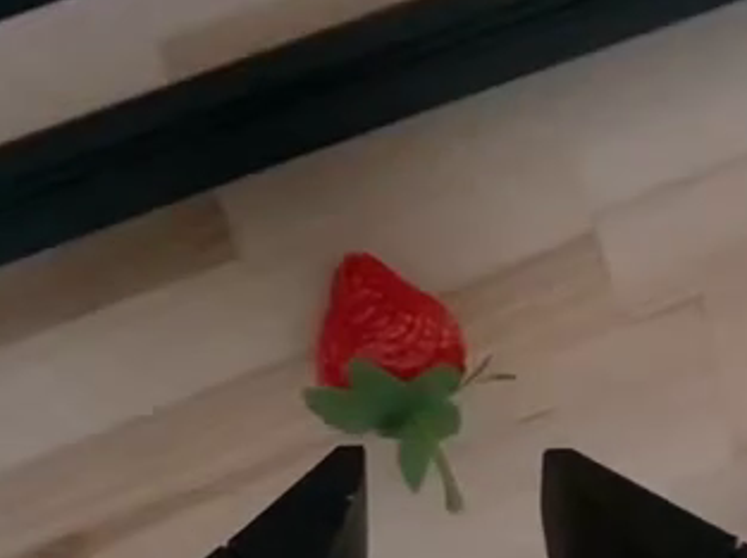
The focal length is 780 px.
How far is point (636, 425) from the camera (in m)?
0.19
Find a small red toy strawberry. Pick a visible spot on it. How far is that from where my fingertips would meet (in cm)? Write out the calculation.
Where the fingertips would meet: at (459, 490), depth ≈ 11.0 cm
Small red toy strawberry: at (390, 339), depth ≈ 14.8 cm
Forward = object depth - fingertip depth = 14.8 - 11.0 = 3.8 cm
Right of the fingertips ≈ -1.0 cm
Down from the fingertips ≈ -2.2 cm
Straight-line distance = sqrt(forward^2 + right^2 + down^2) = sqrt(3.8^2 + (-1.0)^2 + (-2.2)^2) = 4.5 cm
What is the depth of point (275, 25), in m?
0.15
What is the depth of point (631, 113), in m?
0.17
